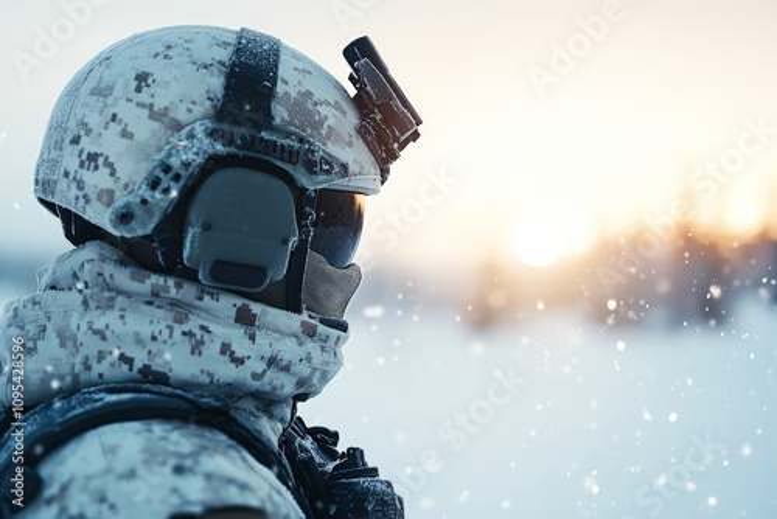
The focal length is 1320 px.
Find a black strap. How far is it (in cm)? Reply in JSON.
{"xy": [250, 81], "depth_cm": 107.2}
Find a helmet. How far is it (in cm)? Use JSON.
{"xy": [222, 154], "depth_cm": 102.8}
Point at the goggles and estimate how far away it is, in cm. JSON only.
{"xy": [337, 226], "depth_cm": 113.8}
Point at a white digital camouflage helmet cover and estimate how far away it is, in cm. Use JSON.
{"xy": [191, 123], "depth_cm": 104.4}
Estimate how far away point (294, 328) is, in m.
1.073
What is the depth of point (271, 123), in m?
1.055
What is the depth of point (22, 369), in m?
1.013
